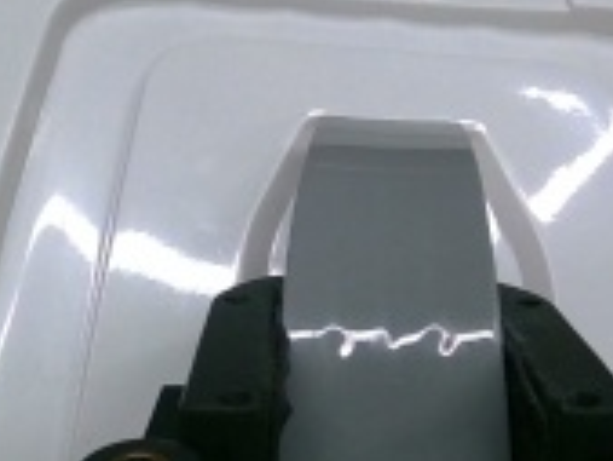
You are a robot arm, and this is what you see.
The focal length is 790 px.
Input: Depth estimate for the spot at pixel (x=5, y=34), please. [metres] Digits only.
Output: 0.147
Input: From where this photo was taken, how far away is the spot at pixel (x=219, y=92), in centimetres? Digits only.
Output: 15.2
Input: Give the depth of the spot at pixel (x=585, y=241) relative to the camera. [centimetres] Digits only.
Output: 13.3
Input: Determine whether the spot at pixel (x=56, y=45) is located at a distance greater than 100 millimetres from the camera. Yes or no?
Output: yes
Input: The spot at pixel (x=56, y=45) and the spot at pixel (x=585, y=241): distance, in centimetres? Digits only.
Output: 10.3
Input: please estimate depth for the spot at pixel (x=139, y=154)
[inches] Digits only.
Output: 5.5
